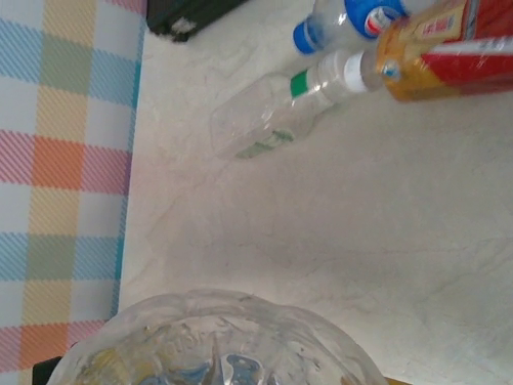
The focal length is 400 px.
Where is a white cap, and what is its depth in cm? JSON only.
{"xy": [354, 82], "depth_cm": 31.7}
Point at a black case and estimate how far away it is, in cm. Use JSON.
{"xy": [174, 19], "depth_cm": 52.6}
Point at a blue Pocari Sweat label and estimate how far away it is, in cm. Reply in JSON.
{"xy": [366, 17], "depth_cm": 30.2}
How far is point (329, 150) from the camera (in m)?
0.384
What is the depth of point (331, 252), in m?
0.379
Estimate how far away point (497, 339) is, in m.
0.267
